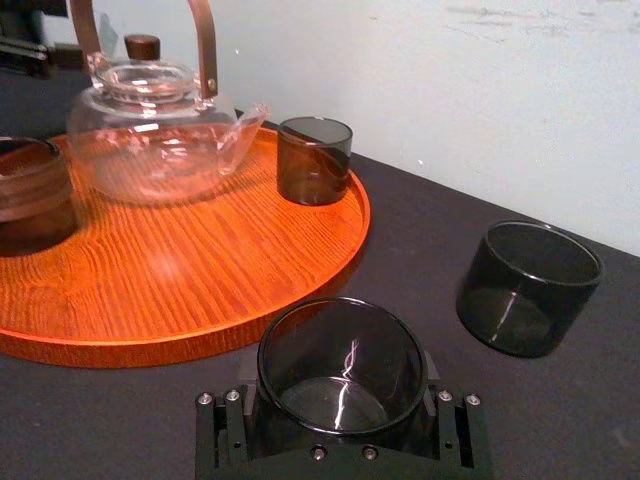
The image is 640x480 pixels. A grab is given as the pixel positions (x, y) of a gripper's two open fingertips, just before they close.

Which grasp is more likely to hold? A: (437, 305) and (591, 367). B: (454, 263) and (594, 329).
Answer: B

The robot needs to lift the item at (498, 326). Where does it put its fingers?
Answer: [[458, 255], [600, 317]]

